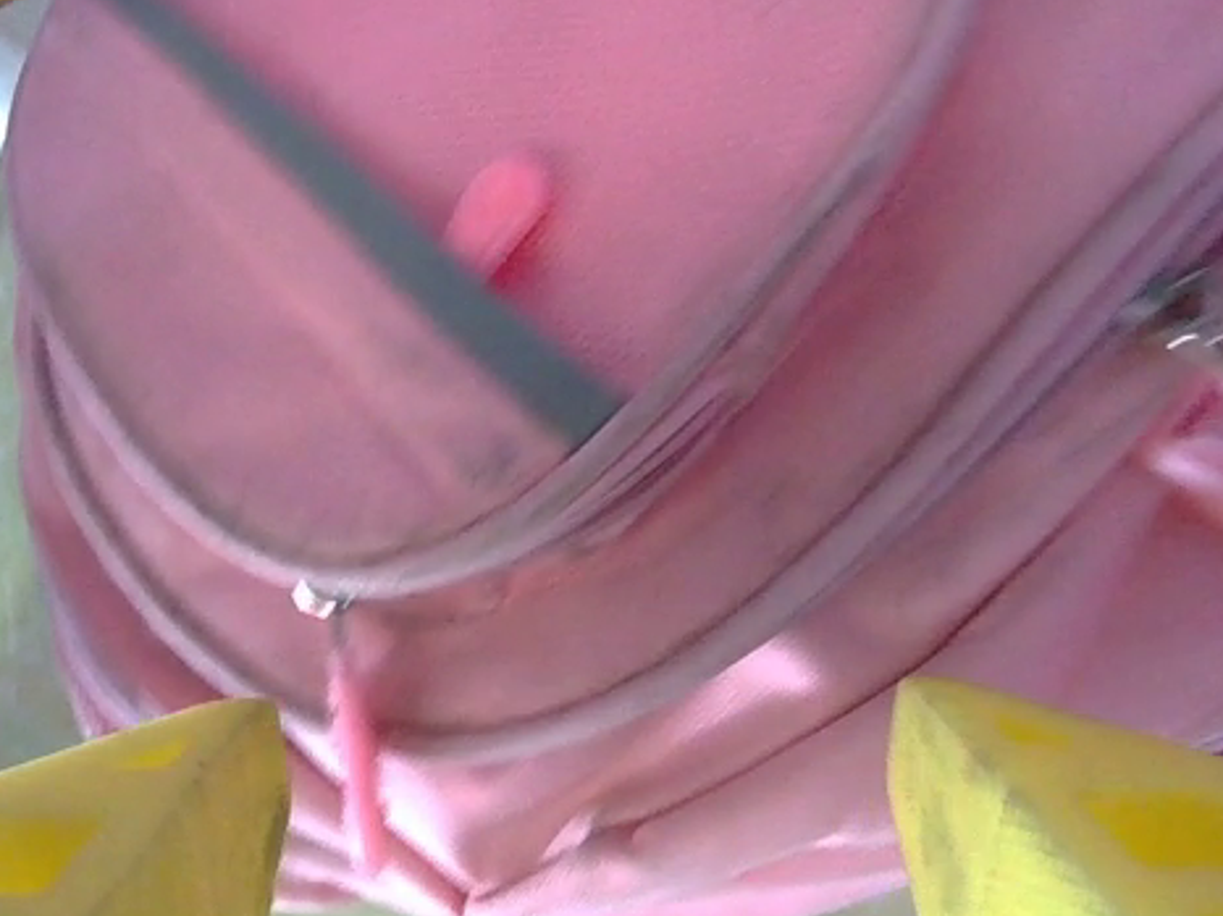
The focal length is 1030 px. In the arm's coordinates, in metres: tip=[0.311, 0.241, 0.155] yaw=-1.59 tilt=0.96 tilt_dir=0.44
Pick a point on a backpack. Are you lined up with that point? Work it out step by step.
Backpack: at (654, 245)
Going straight down, the gripper lands at: (834, 740)
Error right in the picture ≈ -0.006 m
Error up in the picture ≈ 0.065 m
Picture right, in the arm's axes = (cos(yaw), sin(yaw)) = (cos(-1.59), sin(-1.59)) = (-0.019, -1.000)
Picture up, in the arm's axes = (-sin(yaw), cos(yaw)) = (1.000, -0.019)
Move = error right × picture right + error up × picture up = -0.006 × (-0.019, -1.000) + 0.065 × (1.000, -0.019) = (0.065, 0.005) m
New position = tip + move = (0.311, 0.241) + (0.065, 0.005) = (0.376, 0.246) m
Length of the move = √(0.065² + 0.005²) = 0.065 m
Lined up (within 0.02 m)? 0.065 ≥ 0.02, so no
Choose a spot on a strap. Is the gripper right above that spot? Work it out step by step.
Strap: at (534, 368)
Going straight down, the gripper lands at: (834, 740)
Error right in the picture ≈ -0.022 m
Error up in the picture ≈ 0.048 m
Picture right, in the arm's axes = (cos(yaw), sin(yaw)) = (cos(-1.59), sin(-1.59)) = (-0.019, -1.000)
Picture up, in the arm's axes = (-sin(yaw), cos(yaw)) = (1.000, -0.019)
Move = error right × picture right + error up × picture up = -0.022 × (-0.019, -1.000) + 0.048 × (1.000, -0.019) = (0.048, 0.021) m
New position = tip + move = (0.311, 0.241) + (0.048, 0.021) = (0.359, 0.262) m
Length of the move = √(0.048² + 0.021²) = 0.052 m
Lined up (within 0.02 m)? 0.052 ≥ 0.02, so no
